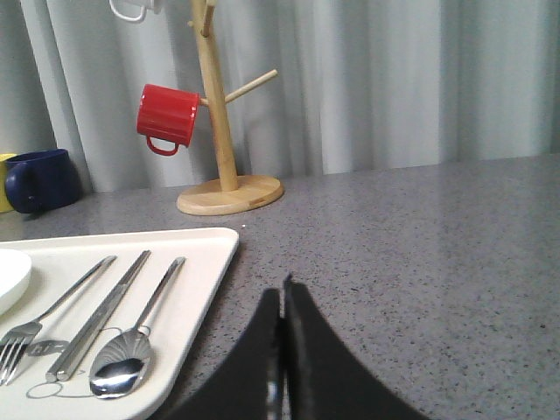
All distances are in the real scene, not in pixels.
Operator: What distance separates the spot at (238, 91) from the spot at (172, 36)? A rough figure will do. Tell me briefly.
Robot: Estimated: 14 centimeters.
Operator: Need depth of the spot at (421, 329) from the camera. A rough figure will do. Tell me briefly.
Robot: It's about 28 centimeters away.
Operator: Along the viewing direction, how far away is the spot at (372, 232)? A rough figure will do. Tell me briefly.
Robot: Estimated at 44 centimeters.
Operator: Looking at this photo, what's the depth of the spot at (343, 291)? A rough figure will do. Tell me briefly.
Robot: It's about 34 centimeters away.
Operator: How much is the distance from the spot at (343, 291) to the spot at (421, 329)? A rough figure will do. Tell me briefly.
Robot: ~7 centimeters
